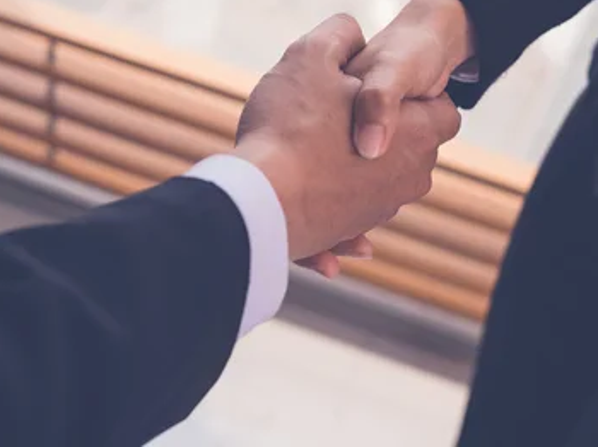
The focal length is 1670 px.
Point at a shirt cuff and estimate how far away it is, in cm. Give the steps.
Pixel: (257, 231)
Edges: (234, 156), (274, 316)
Span in pixels = √((274 - 234)² + (316 - 156)²) = 165 px
Actual span ≈ 8.0 cm
Distance = focal length · actual span / span in pixels = 1670 · 8.0 / 165 = 81.0 cm
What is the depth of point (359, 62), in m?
0.97
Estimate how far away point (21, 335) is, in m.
0.73
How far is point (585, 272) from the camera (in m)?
0.97
